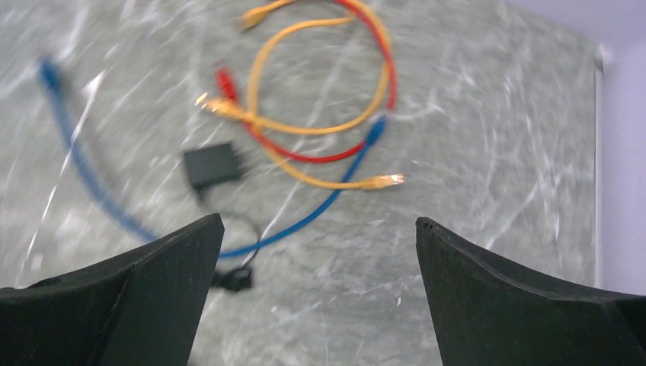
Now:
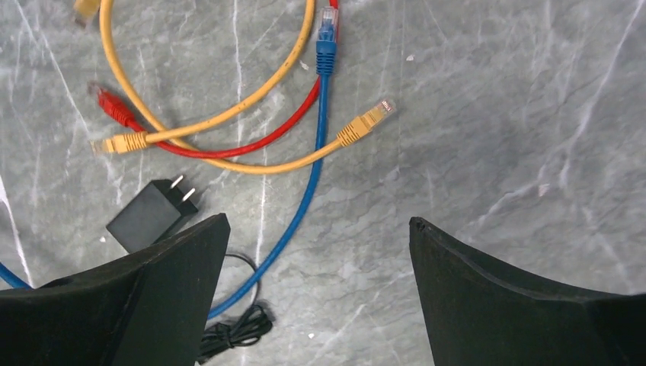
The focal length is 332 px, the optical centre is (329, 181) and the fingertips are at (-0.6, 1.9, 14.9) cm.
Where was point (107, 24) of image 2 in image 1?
[272, 43]
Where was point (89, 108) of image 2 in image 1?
[203, 73]
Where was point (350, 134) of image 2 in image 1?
[369, 183]
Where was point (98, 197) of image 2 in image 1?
[170, 131]
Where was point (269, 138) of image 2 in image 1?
[314, 159]
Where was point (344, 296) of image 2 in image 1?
[311, 289]
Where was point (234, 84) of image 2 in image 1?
[308, 116]
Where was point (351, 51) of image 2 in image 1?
[385, 139]
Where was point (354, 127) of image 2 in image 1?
[374, 181]
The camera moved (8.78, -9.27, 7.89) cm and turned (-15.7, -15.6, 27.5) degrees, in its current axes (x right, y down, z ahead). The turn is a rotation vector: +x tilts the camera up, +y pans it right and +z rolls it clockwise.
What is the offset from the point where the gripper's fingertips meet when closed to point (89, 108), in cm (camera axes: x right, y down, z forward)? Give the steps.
Match in image 1: (203, 73)
Lens distortion: small
Corrected for the turn = (203, 73) rotated by (15.7, 15.6, -27.5) degrees = (231, 33)
Disparity in x = 231 − 89 = 142 px
Pixels from centre = 231 − 329 = -98 px
Depth = (focal length × move right − pixels from centre × move ahead) ÷ disparity = (332 × 8.78 − (-98) × 7.89) ÷ 142 = (2914.96 − (-773.22)) ÷ 142 = 3688.18 ÷ 142 = 26.0 cm
Right of the camera ≈ -19.1 cm
Down from the camera ≈ -5.8 cm
Offset = (right, down, depth) − fingertips = (-19.1, -5.8, 26.0) − (-0.6, 1.9, 14.9) = (-18.5, -7.7, 11.1) cm
If I closed now, would that point be between the fingertips? no
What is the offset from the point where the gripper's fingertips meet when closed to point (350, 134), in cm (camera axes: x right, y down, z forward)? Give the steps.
Match in image 1: (369, 183)
Lens distortion: small
Corrected for the turn = (369, 183) rotated by (15.7, 15.6, -27.5) degrees = (440, 45)
Disparity in x = 440 − 350 = 90 px
Pixels from centre = 440 − 329 = 111 px
Depth = (focal length × move right − pixels from centre × move ahead) ÷ disparity = (332 × 8.78 − 111 × 7.89) ÷ 90 = (2914.96 − 875.79) ÷ 90 = 2039.17 ÷ 90 = 22.7 cm
Right of the camera = (x − centre x) × depth ÷ focal length = (350 − 329) × 22.7 ÷ 332 = 1.4 cm
Down from the camera = (y − centre y) × depth ÷ focal length = (134 − 181) × 22.7 ÷ 332 = -3.2 cm
Offset = (right, down, depth) − fingertips = (1.4, -3.2, 22.7) − (-0.6, 1.9, 14.9) = (2.0, -5.1, 7.8) cm
If I closed now, would that point be between the fingertips? no
